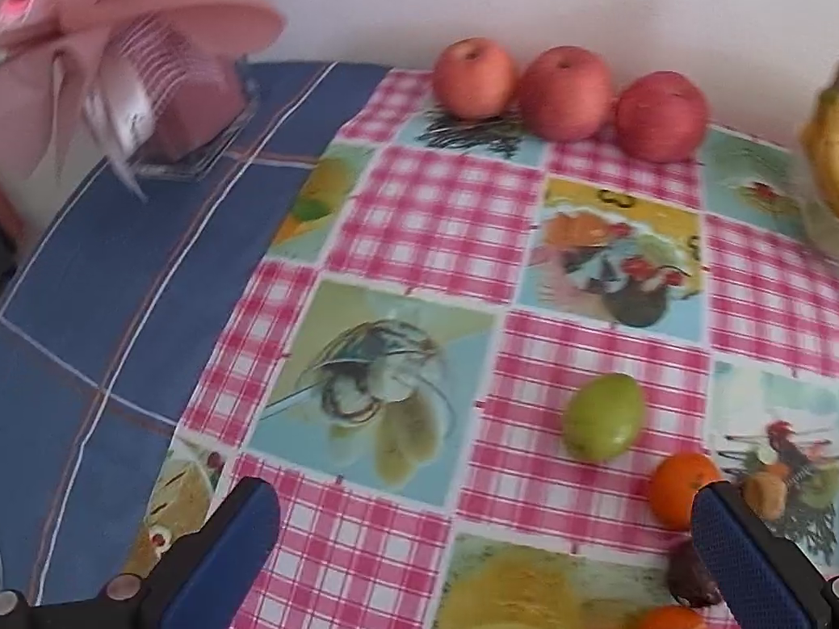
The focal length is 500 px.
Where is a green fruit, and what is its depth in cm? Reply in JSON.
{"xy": [604, 414], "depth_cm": 22.3}
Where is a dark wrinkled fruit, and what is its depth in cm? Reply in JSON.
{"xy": [690, 581], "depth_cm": 18.8}
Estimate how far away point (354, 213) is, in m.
0.321
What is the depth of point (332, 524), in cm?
22.5
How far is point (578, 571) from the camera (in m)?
0.216
